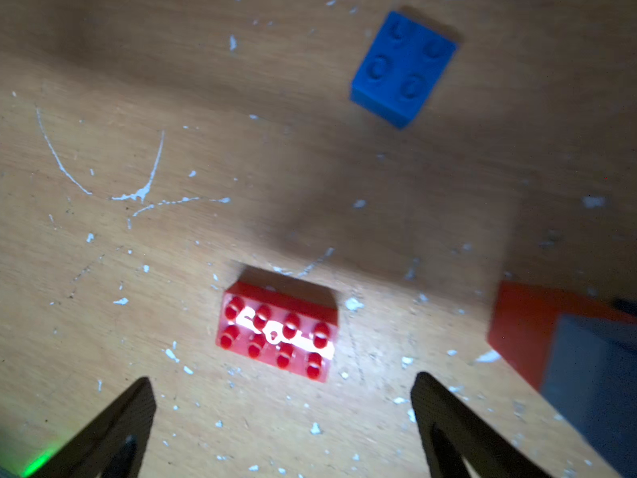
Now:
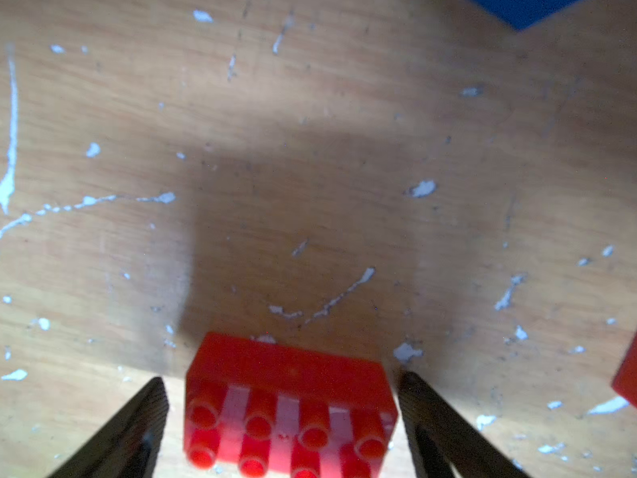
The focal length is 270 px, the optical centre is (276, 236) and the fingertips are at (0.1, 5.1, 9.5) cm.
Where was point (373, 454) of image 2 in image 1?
[320, 346]
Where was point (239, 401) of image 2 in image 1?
[249, 309]
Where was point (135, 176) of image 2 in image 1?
[211, 188]
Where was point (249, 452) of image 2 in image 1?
[252, 341]
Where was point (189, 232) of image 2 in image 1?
[234, 219]
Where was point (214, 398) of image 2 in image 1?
[237, 304]
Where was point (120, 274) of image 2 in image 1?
[194, 241]
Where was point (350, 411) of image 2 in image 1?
[309, 321]
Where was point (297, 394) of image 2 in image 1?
[284, 309]
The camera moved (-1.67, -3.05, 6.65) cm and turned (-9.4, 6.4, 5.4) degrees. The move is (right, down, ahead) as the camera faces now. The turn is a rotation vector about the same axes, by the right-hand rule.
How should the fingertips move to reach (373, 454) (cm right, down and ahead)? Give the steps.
In image 1: (320, 346)
Lens distortion: small
Without the rotation = (320, 346) rotated by (9.4, -6.4, -5.4) degrees = (296, 293)
Shift in y = 293 - 454 = -161 px
Pixels from centre = 293 - 236 = 57 px
Depth = (focal length · move down - pixels from centre · move ahead) / shift = (270 · (-3.05) - 57 · 6.65) / (-161) = (-823.5 - 379.05) / (-161) = -1202.55 / (-161) = 7.5 cm
Right of the camera ≈ 2.7 cm
Down from the camera ≈ 5.6 cm
Offset = (right, down, depth) - fingertips = (2.7, 5.6, 7.5) - (0.1, 5.1, 9.5) = (2.6, 0.5, -2.0) cm
Is that point where the fingertips would close? maybe
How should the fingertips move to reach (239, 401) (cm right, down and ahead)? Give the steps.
In image 1: (249, 309)
Lens distortion: small
Without the rotation = (249, 309) rotated by (9.4, -6.4, -5.4) degrees = (224, 267)
Shift in y = 267 - 401 = -134 px
Pixels from centre = 267 - 236 = 31 px
Depth = (focal length · move down - pixels from centre · move ahead) / shift = (270 · (-3.05) - 31 · 6.65) / (-134) = (-823.5 - 206.15) / (-134) = -1029.65 / (-134) = 7.7 cm
Right of the camera ≈ -1.0 cm
Down from the camera ≈ 4.4 cm
Offset = (right, down, depth) - fingertips = (-1.0, 4.4, 7.7) - (0.1, 5.1, 9.5) = (-1.1, -0.7, -1.8) cm
Is that point where the fingertips would close? maybe
